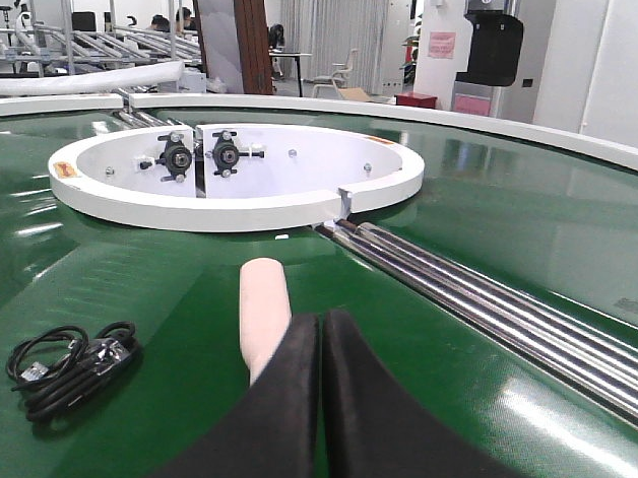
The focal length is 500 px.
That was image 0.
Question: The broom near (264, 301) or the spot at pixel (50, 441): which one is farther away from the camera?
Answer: The broom near (264, 301).

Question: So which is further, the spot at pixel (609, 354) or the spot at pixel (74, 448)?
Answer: The spot at pixel (609, 354).

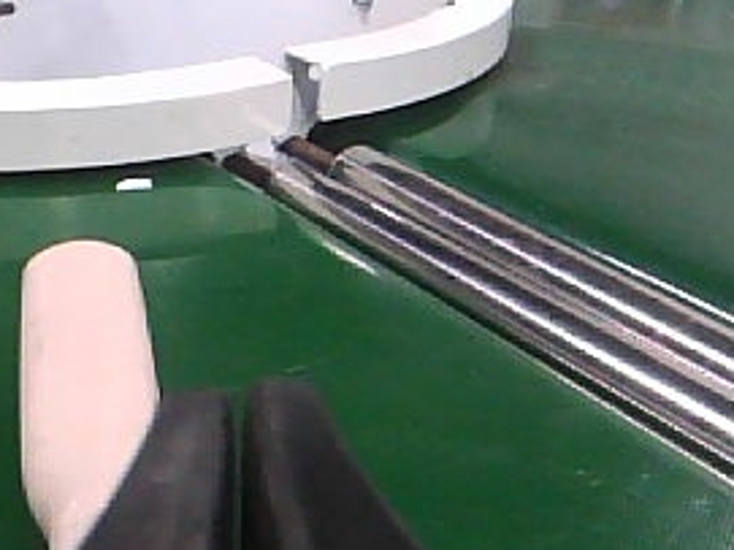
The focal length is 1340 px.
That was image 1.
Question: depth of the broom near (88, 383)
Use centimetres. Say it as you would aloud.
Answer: Thirty-six centimetres.

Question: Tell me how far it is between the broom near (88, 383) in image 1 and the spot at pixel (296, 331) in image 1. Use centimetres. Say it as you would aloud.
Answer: Seventeen centimetres.

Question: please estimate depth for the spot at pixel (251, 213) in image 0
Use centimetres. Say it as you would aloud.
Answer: Sixty-three centimetres.

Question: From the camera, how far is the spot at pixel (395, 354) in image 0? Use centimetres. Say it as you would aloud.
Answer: Forty-two centimetres.

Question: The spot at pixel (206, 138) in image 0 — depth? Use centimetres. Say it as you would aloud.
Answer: One hundred ten centimetres.

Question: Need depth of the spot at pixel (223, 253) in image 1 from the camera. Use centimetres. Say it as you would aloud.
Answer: Fifty-eight centimetres.

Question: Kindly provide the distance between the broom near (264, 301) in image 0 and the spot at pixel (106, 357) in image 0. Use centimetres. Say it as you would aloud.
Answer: Twelve centimetres.

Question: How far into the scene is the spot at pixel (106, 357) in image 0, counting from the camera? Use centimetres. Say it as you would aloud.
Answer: Thirty-seven centimetres.

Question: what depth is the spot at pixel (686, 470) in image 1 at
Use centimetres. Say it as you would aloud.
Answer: Forty-six centimetres.

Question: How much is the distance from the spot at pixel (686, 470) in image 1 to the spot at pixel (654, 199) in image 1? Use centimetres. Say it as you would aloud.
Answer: Twenty-four centimetres.

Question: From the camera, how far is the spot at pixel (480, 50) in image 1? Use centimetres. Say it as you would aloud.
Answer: Eighty centimetres.

